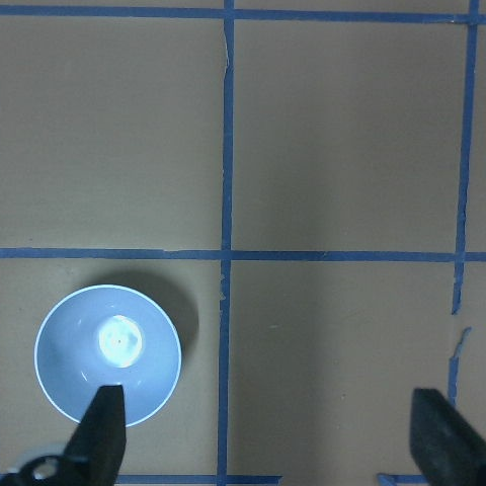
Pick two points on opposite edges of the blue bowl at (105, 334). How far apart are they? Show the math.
True size ~ 13.9 cm
Opposite edges: (34, 348), (181, 360)
Apparent size = sqrt((181 - 34)**2 + (360 - 348)**2) = 147 px
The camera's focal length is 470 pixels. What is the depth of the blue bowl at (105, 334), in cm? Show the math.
Distance = focal length * true size / apparent size = 470 * 13.9 / 147 = 44.4 cm
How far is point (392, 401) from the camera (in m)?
0.496
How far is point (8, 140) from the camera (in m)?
0.473
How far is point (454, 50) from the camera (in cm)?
46.5
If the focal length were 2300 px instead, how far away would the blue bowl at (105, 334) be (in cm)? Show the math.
Distance = focal length * true size / apparent size = 2300 * 13.9 / 147 = 217.5 cm
